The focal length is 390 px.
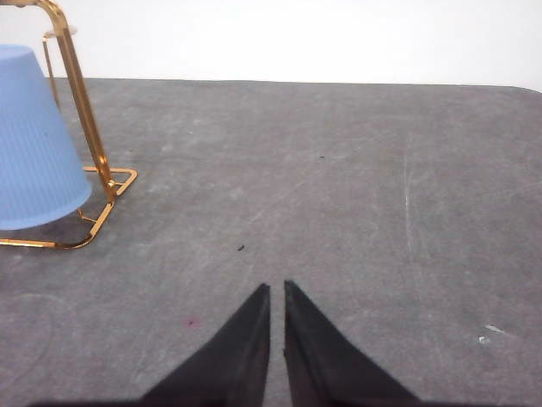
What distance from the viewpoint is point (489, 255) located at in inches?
12.00

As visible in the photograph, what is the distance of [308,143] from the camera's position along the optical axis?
476 mm

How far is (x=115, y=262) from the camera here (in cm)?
30.0

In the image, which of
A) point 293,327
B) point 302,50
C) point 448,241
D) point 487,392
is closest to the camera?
point 293,327

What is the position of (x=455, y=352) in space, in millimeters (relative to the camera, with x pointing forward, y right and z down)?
(234, 111, 90)

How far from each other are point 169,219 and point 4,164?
12.9 centimetres

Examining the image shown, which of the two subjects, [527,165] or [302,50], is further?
[302,50]

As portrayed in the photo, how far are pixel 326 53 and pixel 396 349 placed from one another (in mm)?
544

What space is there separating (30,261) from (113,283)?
7.5 cm

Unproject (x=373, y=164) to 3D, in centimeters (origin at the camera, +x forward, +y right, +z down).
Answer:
(42.9, 11.4, -4.3)

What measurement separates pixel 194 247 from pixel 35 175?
121mm

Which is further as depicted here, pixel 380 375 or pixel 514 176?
pixel 514 176

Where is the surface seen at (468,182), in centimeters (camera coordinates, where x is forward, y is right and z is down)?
(39.6, 20.2, -2.1)

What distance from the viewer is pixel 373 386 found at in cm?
7.1

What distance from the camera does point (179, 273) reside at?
29.1cm

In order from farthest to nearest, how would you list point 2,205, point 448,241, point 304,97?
1. point 304,97
2. point 448,241
3. point 2,205

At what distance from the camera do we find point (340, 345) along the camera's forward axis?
8.5 centimetres

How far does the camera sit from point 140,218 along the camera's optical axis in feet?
1.140

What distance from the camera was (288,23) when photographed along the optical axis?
2.086ft

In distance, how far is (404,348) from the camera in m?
0.236

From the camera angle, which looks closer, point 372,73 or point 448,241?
point 448,241

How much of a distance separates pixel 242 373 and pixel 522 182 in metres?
0.419

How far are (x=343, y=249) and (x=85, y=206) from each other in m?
0.237
